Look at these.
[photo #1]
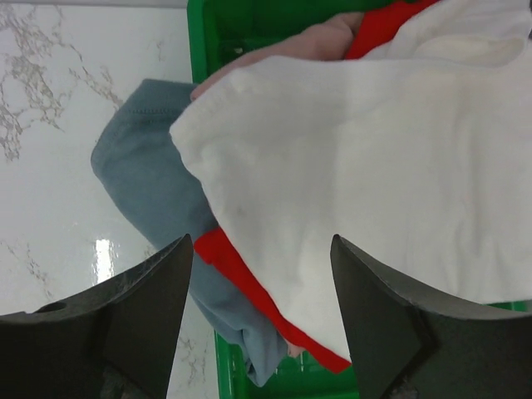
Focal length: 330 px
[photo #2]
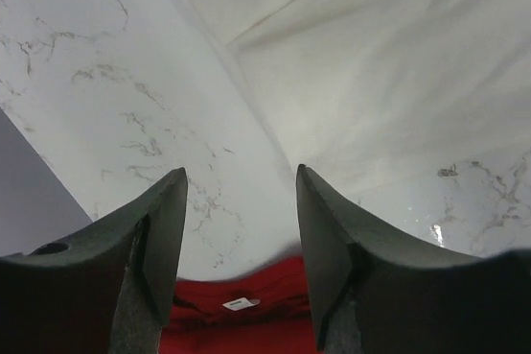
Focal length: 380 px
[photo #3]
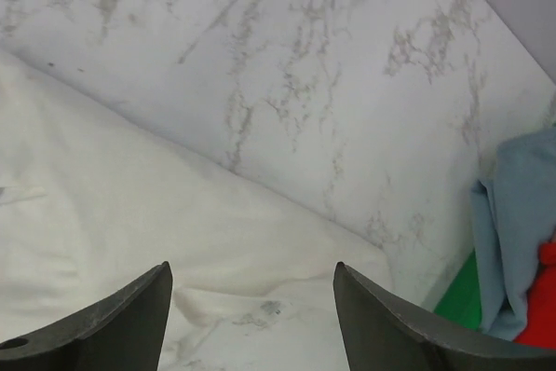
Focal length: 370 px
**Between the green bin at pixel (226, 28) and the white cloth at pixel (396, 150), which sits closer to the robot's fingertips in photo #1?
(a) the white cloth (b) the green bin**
(a)

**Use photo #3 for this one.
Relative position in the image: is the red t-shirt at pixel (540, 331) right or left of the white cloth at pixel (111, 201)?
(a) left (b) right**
(b)

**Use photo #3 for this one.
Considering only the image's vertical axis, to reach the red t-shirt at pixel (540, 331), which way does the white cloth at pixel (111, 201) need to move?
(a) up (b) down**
(b)

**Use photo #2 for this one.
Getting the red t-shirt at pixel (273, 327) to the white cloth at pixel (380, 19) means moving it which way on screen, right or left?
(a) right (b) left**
(a)

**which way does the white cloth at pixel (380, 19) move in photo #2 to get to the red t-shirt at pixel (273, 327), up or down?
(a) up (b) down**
(b)

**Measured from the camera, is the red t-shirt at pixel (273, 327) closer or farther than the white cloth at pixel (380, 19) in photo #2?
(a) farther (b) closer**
(a)

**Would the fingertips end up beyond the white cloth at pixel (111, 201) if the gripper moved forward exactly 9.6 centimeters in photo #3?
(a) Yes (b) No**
(b)

